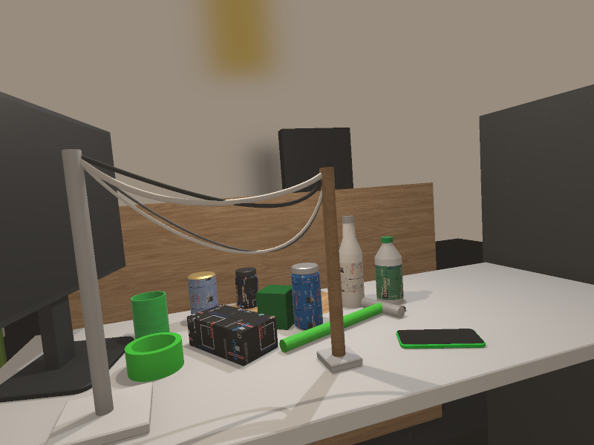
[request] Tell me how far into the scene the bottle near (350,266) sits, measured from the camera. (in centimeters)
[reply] The bottle near (350,266) appears at a camera distance of 89.3 centimeters.
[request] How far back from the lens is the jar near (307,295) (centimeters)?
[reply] The range from the camera to the jar near (307,295) is 77.3 centimeters.
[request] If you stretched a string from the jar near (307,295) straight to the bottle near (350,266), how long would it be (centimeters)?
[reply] Going straight from the jar near (307,295) to the bottle near (350,266) covers 17.1 centimeters.
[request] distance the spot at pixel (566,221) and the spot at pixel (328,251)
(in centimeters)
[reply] As the crow flies, the spot at pixel (566,221) to the spot at pixel (328,251) is 80.6 centimeters.
